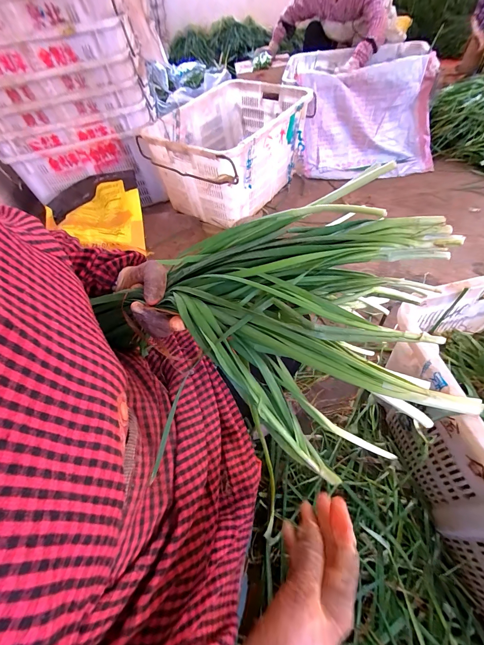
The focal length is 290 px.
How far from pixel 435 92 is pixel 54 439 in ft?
6.593

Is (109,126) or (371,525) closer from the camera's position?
(371,525)

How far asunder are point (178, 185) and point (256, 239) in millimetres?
1136

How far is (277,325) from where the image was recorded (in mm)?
262

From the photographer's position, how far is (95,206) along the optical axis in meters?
1.270

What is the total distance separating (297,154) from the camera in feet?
4.602

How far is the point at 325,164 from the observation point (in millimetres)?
1540

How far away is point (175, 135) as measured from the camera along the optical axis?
132.6 centimetres

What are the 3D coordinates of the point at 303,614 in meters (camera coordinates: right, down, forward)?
(0.047, 0.220, 0.215)

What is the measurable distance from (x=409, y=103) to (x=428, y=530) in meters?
1.728

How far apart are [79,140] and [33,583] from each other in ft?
5.136

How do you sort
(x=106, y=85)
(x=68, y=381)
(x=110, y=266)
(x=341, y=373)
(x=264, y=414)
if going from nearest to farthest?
(x=68, y=381)
(x=341, y=373)
(x=264, y=414)
(x=110, y=266)
(x=106, y=85)

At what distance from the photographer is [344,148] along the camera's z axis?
1.516 m

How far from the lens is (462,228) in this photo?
121.2 centimetres

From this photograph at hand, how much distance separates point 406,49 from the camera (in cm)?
148.1

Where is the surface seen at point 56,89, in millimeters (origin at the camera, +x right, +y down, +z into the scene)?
(-720, -904, 1107)

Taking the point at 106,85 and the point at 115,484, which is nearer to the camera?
the point at 115,484

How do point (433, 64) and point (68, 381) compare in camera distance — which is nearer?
point (68, 381)

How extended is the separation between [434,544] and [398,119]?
173.0 centimetres

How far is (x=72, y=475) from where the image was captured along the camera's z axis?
18.3 cm

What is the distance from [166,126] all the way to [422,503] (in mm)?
1591

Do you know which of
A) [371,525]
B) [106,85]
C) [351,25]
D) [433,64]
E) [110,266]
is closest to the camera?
[110,266]

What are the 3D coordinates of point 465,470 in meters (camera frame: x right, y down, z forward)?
(0.348, 0.230, 0.442)
